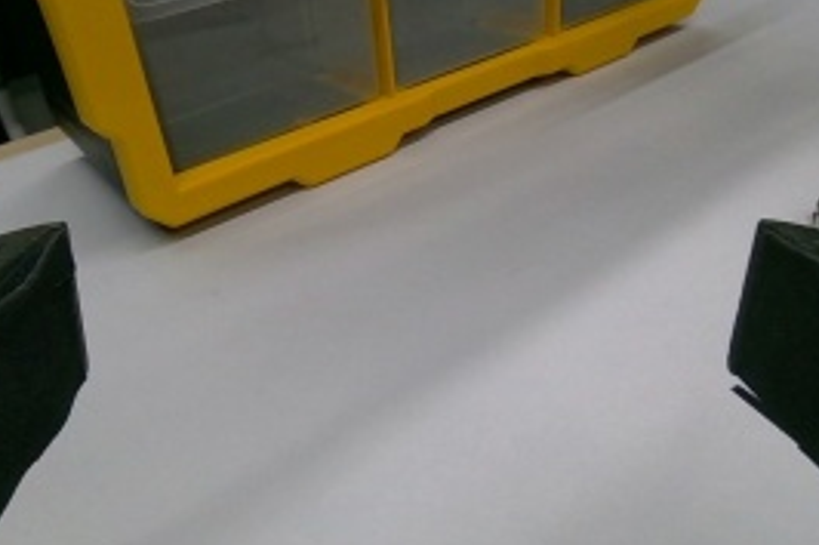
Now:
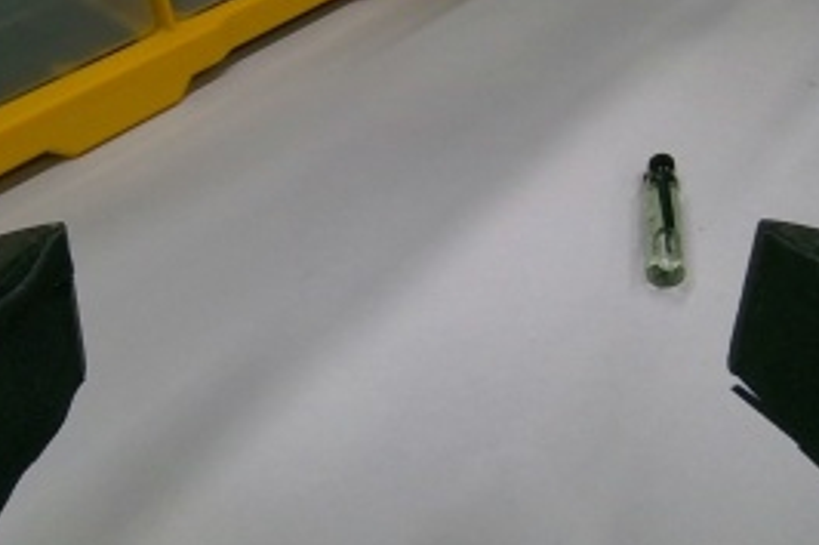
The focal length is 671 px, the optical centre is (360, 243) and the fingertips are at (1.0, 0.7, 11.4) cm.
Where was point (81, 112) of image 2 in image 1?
[321, 151]
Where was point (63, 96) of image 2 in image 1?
[309, 138]
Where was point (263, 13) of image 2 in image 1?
[462, 90]
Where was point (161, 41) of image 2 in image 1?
[383, 104]
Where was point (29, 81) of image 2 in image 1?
[285, 126]
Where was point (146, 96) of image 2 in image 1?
[368, 146]
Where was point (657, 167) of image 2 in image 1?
out of view
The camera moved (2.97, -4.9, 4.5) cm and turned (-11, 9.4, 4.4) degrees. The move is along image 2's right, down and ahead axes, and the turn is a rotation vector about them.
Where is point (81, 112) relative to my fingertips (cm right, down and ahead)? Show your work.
In image 1: (321, 151)
Lens distortion: small
Corrected for the turn = (321, 151) rotated by (11, -9.4, -4.4) degrees = (191, 18)
Shift in x = 191 − 81 = 110 px
Pixels from centre = 191 − 360 = -169 px
Depth = (focal length × move right − pixels from centre × move ahead) / shift = (671 × 2.97 − (-169) × 4.5) / 110 = (1992.87 − (-760.5)) / 110 = 2753.37 / 110 = 25.0 cm
Right of the camera = (x − centre x) × depth / focal length = (81 − 360) × 25.0 / 671 = -10.4 cm
Down from the camera = (y − centre y) × depth / focal length = (112 − 243) × 25.0 / 671 = -4.9 cm
Offset = (right, down, depth) − fingertips = (-10.4, -4.9, 25.0) − (1.0, 0.7, 11.4) = (-11.4, -5.6, 13.6) cm
Between the fingers? no
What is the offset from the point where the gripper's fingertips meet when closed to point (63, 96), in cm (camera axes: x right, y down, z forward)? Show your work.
In image 1: (309, 138)
Lens distortion: small
Corrected for the turn = (309, 138) rotated by (11, -9.4, -4.4) degrees = (176, 4)
Shift in x = 176 − 63 = 113 px
Pixels from centre = 176 − 360 = -184 px
Depth = (focal length × move right − pixels from centre × move ahead) / shift = (671 × 2.97 − (-184) × 4.5) / 113 = (1992.87 − (-828)) / 113 = 2820.87 / 113 = 25.0 cm
Right of the camera = (x − centre x) × depth / focal length = (63 − 360) × 25.0 / 671 = -11.1 cm
Down from the camera = (y − centre y) × depth / focal length = (96 − 243) × 25.0 / 671 = -5.5 cm
Offset = (right, down, depth) − fingertips = (-11.1, -5.5, 25.0) − (1.0, 0.7, 11.4) = (-12.1, -6.2, 13.6) cm
Between the fingers? no
